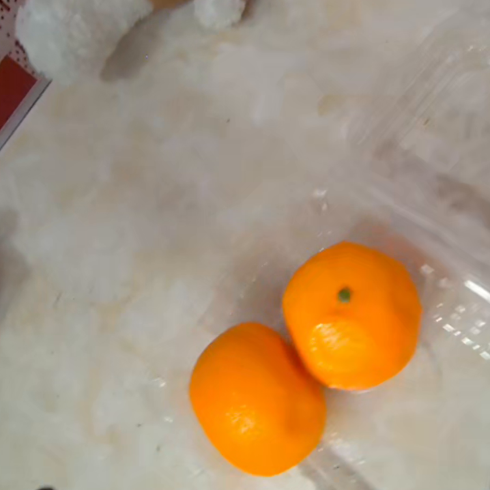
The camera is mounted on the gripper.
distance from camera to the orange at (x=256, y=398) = 0.233 m
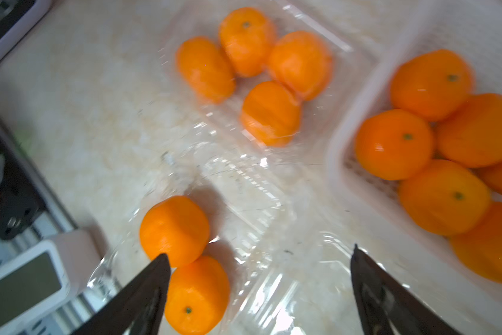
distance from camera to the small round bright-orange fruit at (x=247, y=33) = 0.237 m
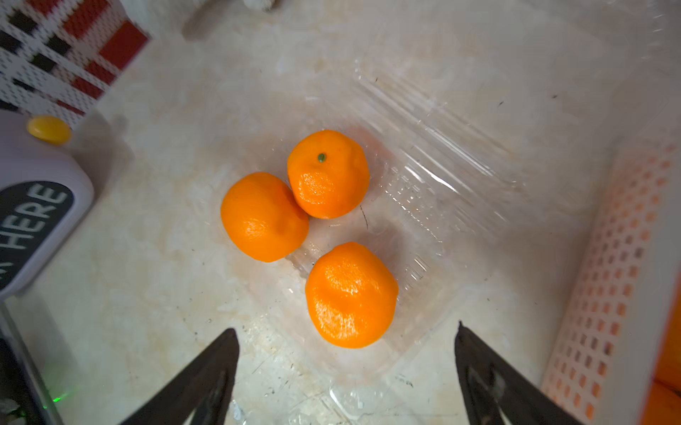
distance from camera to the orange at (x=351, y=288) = 0.180 m
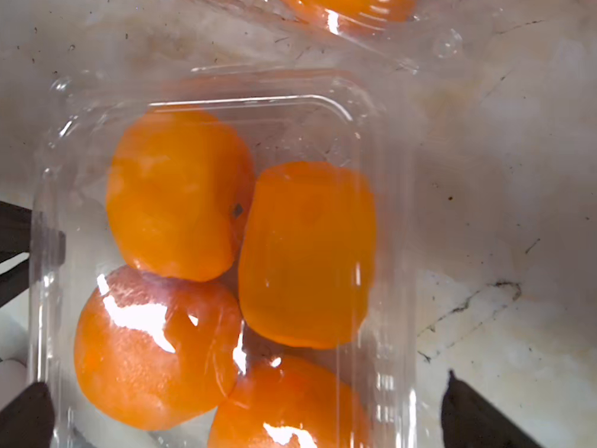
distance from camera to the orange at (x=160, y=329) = 0.166 m
